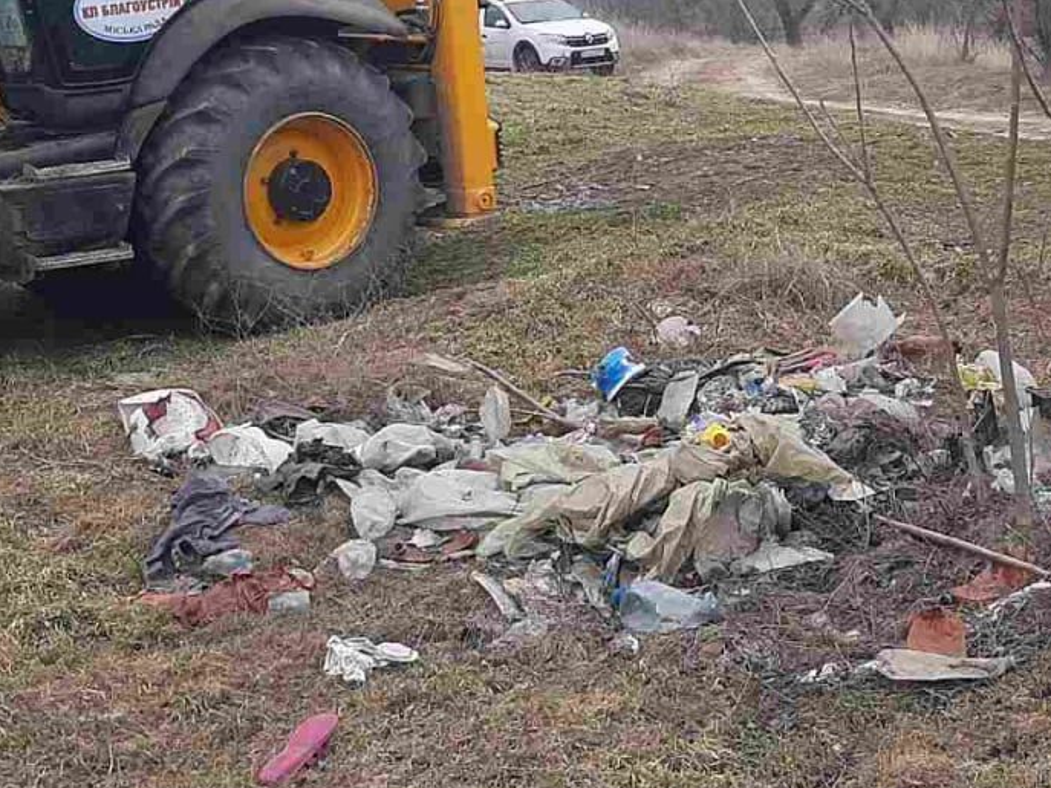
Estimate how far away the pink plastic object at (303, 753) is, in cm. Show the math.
Endpoints: (333, 711), (270, 786)
Physical span ~ 20.9 cm
Span in the image = sqrt((333 - 270)**2 + (786 - 711)**2) = 98 px
Focal length ~ 1750 px
Depth = focal length * physical span / span in the image = 1750 * 20.9 / 98 = 373.2 cm
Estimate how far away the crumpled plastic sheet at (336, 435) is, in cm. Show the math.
Endpoints: (294, 431), (367, 439)
Physical span ~ 23.8 cm
Span in the image = sqrt((367 - 294)**2 + (439 - 431)**2) = 73 px
Depth = focal length * physical span / span in the image = 1750 * 23.8 / 73 = 570.5 cm
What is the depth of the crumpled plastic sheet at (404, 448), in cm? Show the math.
Endpoints: (354, 456), (452, 440)
Physical span ~ 31.5 cm
Span in the image = sqrt((452 - 354)**2 + (456 - 440)**2) = 99 px
Depth = focal length * physical span / span in the image = 1750 * 31.5 / 99 = 556.8 cm
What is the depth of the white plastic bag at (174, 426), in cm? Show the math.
Endpoints: (120, 422), (219, 422)
Physical span ~ 33.5 cm
Span in the image = 219 - 120 = 99 px
Depth = focal length * physical span / span in the image = 1750 * 33.5 / 99 = 592.2 cm
